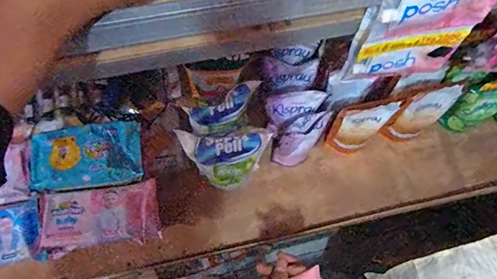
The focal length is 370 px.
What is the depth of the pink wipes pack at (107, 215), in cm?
66.7
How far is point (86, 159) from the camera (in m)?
0.64
